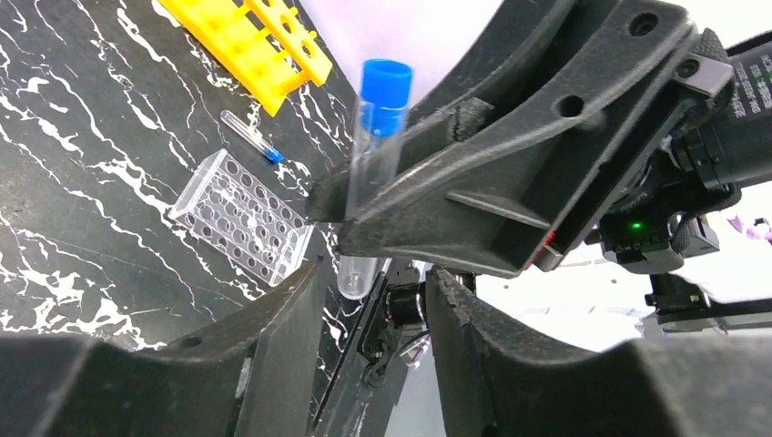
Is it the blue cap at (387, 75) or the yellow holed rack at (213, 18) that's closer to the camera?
the blue cap
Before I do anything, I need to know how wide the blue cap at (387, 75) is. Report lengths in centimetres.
1.2 cm
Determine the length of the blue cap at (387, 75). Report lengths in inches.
0.7 in
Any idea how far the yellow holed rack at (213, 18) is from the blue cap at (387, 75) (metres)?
0.428 m
